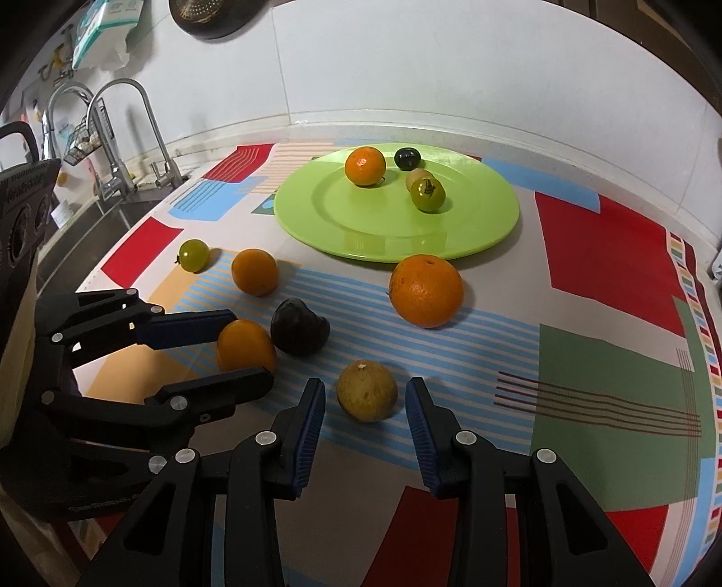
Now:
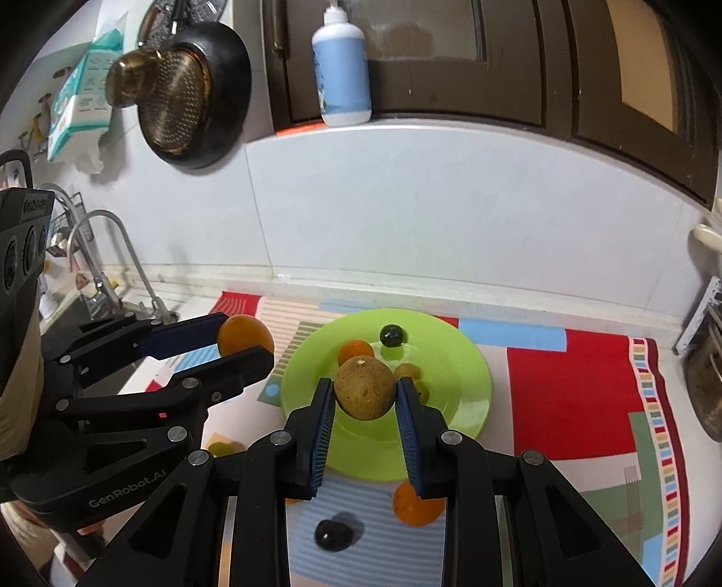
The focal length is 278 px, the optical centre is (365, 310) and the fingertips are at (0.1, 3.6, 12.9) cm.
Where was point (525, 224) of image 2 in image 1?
[546, 72]
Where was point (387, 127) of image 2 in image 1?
out of view
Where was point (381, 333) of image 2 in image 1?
[396, 154]
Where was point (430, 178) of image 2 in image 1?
[448, 22]
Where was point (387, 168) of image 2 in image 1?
[407, 15]
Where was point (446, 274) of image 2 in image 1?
[468, 113]
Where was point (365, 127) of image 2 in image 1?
out of view
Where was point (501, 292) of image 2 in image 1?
[526, 139]
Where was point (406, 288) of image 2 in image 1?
[426, 125]
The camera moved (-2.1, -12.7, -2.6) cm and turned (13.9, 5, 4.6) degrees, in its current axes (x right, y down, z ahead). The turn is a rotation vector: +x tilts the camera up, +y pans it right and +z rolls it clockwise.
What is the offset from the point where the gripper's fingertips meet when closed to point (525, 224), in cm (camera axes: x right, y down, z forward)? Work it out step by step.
In image 1: (546, 72)
Lens distortion: too large to triangulate
Depth ≈ 26.6 cm
Right of the camera ≈ 18.2 cm
Down from the camera ≈ -9.7 cm
From the fingertips = (right, down, depth) - fingertips = (18.2, -9.7, 26.6) - (0.1, 3.6, 12.9) = (18.1, -13.3, 13.7) cm
Would closing now pinch that exact spot? no
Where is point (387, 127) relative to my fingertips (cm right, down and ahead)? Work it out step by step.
In image 1: out of view, so can't triangulate
Depth ≈ 24.2 cm
Right of the camera ≈ 2.3 cm
Down from the camera ≈ -18.9 cm
From the fingertips = (right, down, depth) - fingertips = (2.3, -18.9, 24.2) - (0.1, 3.6, 12.9) = (2.2, -22.5, 11.3) cm
Would closing now pinch that exact spot? no
